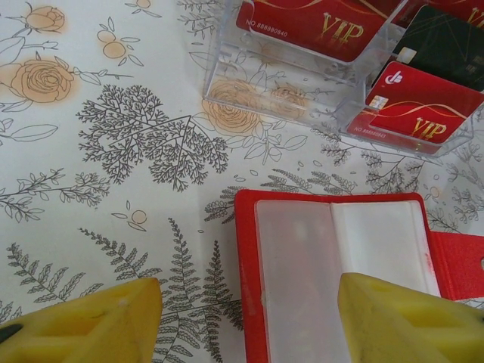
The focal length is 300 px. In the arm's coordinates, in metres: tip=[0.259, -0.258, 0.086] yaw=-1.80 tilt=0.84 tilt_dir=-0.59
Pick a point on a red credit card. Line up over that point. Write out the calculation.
Red credit card: at (333, 28)
Spot straight below the gripper: (202, 286)
Gap right in the picture ≈ 0.066 m
Gap up in the picture ≈ 0.148 m
Picture right, in the arm's axes = (cos(yaw), sin(yaw)) = (cos(-1.80), sin(-1.80)) = (-0.227, -0.974)
Picture up, in the arm's axes = (-sin(yaw), cos(yaw)) = (0.974, -0.227)
Move = gap right × picture right + gap up × picture up = 0.066 × (-0.227, -0.974) + 0.148 × (0.974, -0.227) = (0.129, -0.098) m
Goal = tip + move = (0.259, -0.258) + (0.129, -0.098) = (0.388, -0.356) m
Length of the move = √(0.129² + (-0.098)²) = 0.162 m
Already lined up (within 0.02 m)? 0.162 ≥ 0.02, so no
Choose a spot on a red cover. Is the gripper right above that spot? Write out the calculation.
Red cover: at (459, 279)
Spot straight below the gripper: (202, 286)
Gap right in the picture ≈ 0.181 m
Gap up in the picture ≈ 0.000 m
Picture right, in the arm's axes = (cos(yaw), sin(yaw)) = (cos(-1.80), sin(-1.80)) = (-0.227, -0.974)
Picture up, in the arm's axes = (-sin(yaw), cos(yaw)) = (0.974, -0.227)
Move = gap right × picture right + gap up × picture up = 0.181 × (-0.227, -0.974) + 0.000 × (0.974, -0.227) = (-0.041, -0.176) m
Goal = tip + move = (0.259, -0.258) + (-0.041, -0.176) = (0.218, -0.434) m
Length of the move = √((-0.041)² + (-0.176)²) = 0.181 m
Lined up (within 0.02 m)? 0.181 ≥ 0.02, so no
